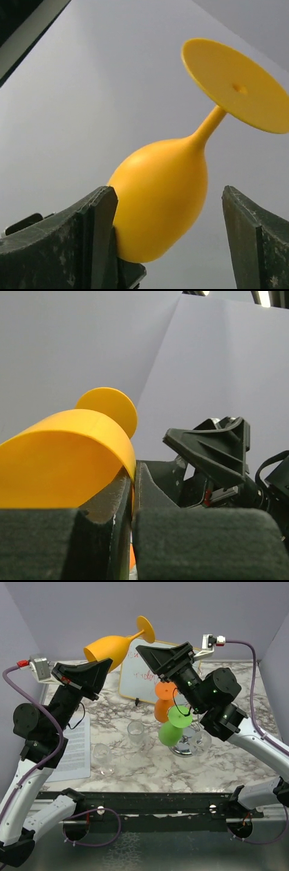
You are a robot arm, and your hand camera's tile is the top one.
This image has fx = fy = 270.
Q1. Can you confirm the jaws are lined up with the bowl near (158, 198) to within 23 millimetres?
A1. No

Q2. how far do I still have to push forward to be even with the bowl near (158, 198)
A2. About 1.9 centimetres

